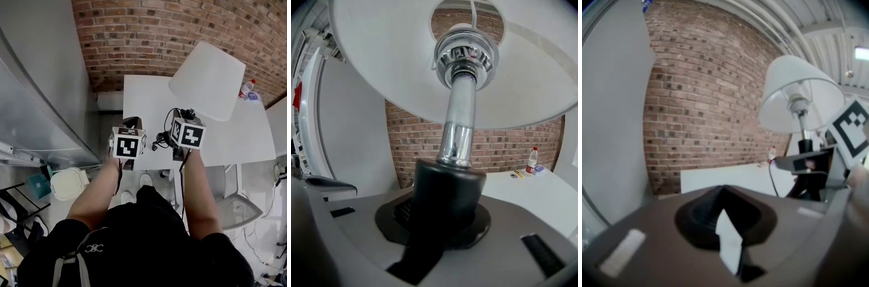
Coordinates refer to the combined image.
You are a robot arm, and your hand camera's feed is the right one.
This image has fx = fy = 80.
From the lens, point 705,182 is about 19 in away.
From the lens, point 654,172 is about 22 in away.
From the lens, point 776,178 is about 26 in away.
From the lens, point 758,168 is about 30 in away.
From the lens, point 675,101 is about 20 in away.
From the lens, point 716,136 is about 29 in away.
